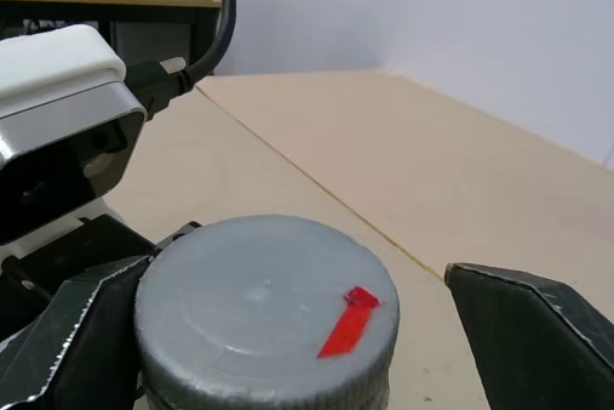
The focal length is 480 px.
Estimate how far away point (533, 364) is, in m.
0.07
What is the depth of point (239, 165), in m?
0.48
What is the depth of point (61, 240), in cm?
14.9
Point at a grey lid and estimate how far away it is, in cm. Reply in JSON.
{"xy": [241, 302], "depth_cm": 8.2}
